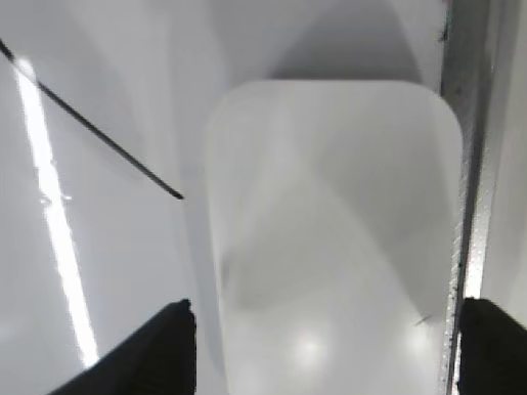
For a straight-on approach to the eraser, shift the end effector 3 millimetres right and 3 millimetres up.
